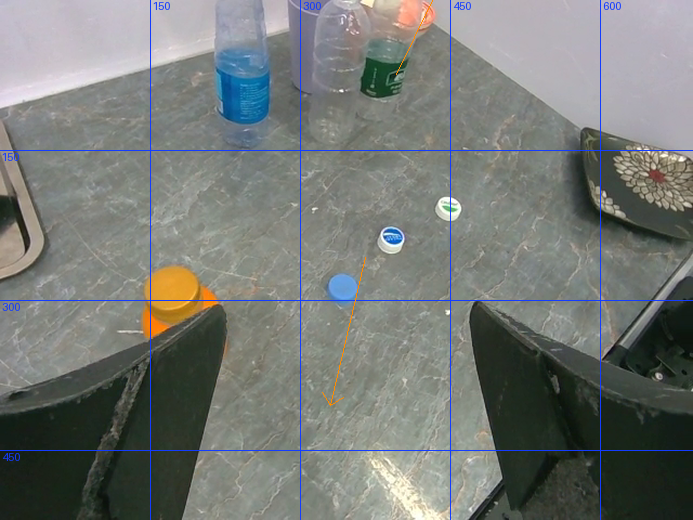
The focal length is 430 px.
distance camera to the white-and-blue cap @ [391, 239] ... 0.504 meters
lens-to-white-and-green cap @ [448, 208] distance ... 0.552 meters
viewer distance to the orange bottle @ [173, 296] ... 0.310 meters
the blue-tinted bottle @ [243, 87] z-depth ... 0.484 meters
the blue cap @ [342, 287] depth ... 0.462 meters
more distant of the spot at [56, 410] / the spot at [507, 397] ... The spot at [507, 397]
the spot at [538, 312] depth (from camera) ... 0.498 meters
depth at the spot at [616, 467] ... 0.069 meters
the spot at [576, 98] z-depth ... 0.751 meters
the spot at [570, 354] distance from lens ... 0.099 meters
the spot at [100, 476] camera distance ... 0.074 meters
